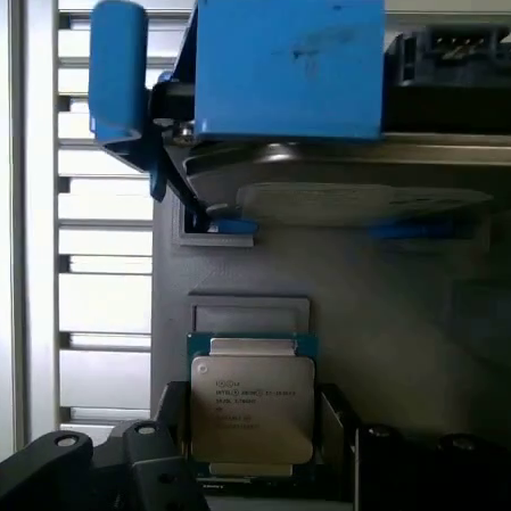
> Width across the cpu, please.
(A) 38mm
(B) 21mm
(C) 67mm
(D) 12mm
A
